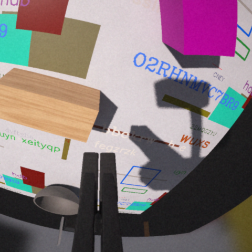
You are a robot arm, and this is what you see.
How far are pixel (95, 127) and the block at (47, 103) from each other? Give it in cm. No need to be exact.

Around 7 centimeters.

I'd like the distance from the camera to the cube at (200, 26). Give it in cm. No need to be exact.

Around 8 centimeters.

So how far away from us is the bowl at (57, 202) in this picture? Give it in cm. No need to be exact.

Around 27 centimeters.

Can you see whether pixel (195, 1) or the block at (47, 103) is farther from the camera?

The block at (47, 103).

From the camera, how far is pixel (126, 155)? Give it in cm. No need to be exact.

Around 21 centimeters.

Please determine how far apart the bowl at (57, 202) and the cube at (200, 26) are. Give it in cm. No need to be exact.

Around 34 centimeters.

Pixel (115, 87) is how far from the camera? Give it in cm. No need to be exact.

Around 15 centimeters.

